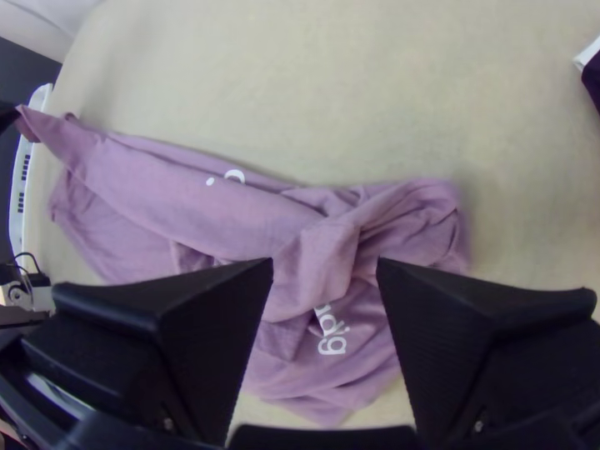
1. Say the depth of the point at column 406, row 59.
It's about 181 mm away.
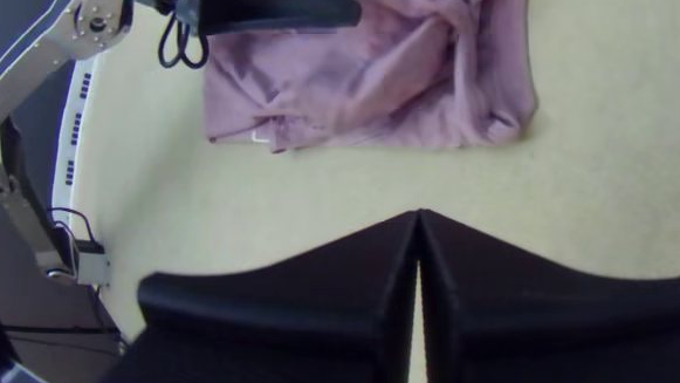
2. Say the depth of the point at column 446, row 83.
It's about 222 mm away.
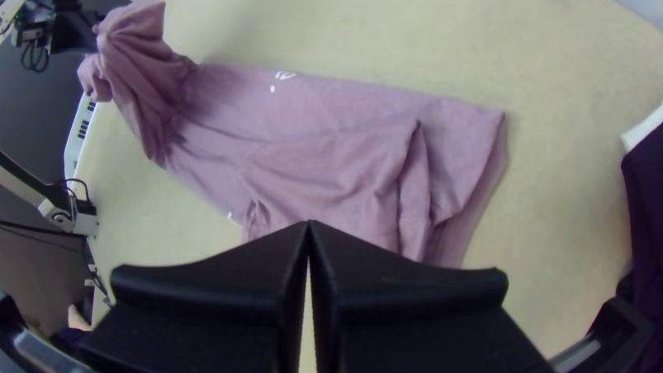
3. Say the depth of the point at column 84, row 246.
It's about 495 mm away.
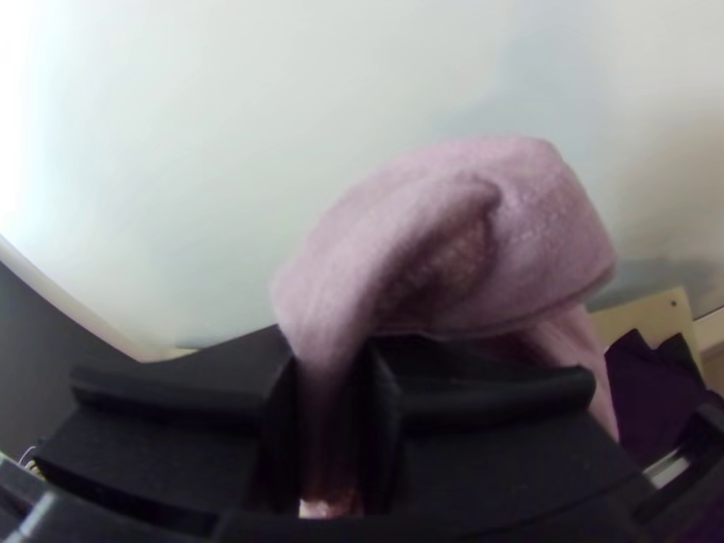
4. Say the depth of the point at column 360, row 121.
It's about 295 mm away.
